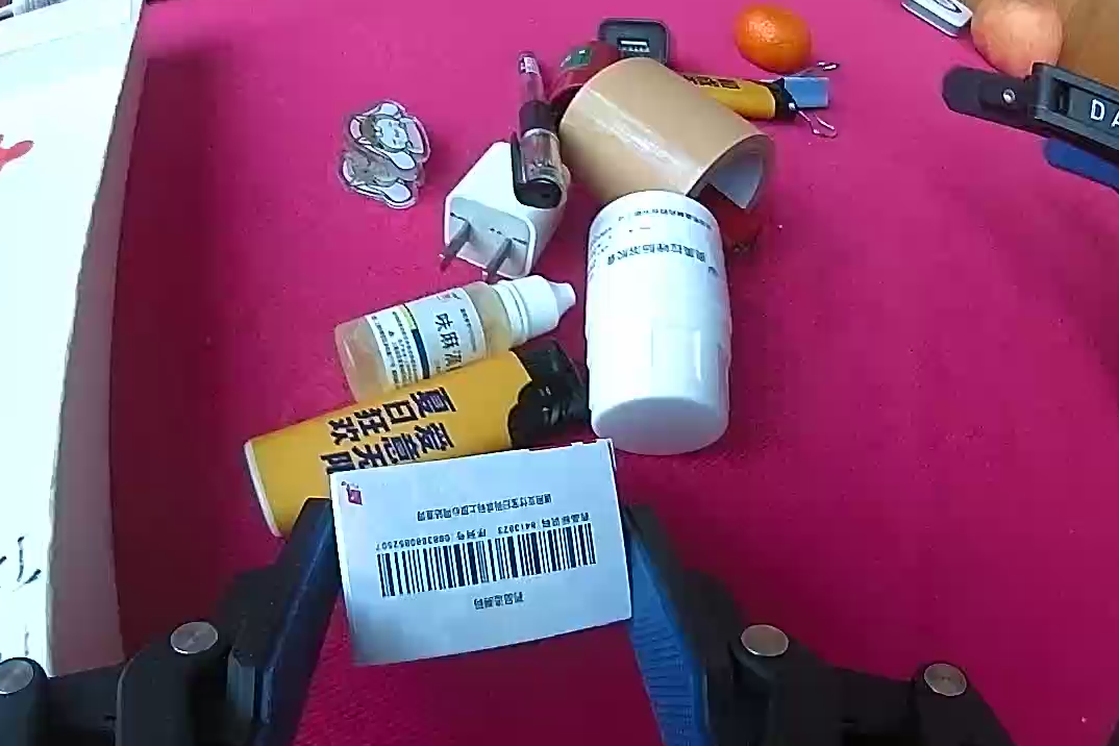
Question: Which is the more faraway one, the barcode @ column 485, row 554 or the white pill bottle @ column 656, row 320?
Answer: Looks like the white pill bottle.

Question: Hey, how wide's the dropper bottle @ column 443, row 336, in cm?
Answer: About 1.8 cm.

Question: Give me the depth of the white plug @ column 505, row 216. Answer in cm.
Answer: Maybe 16.6 cm.

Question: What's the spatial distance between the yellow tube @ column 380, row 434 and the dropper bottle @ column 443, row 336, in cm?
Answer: 2.7 cm

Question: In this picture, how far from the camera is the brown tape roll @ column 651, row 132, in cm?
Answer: The depth is 16.5 cm.

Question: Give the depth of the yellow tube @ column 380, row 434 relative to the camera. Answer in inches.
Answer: 5.4 in, roughly.

